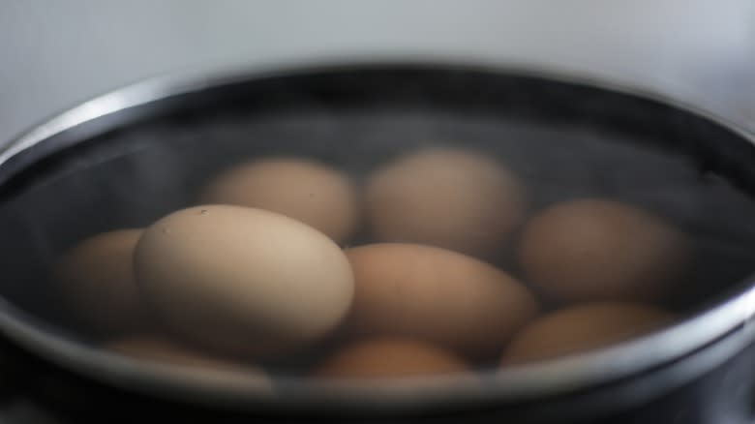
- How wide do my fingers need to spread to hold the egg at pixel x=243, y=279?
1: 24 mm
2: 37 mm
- 2
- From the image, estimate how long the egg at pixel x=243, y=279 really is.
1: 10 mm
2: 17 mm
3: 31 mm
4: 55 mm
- 4
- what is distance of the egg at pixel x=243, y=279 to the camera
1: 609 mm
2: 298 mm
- 2
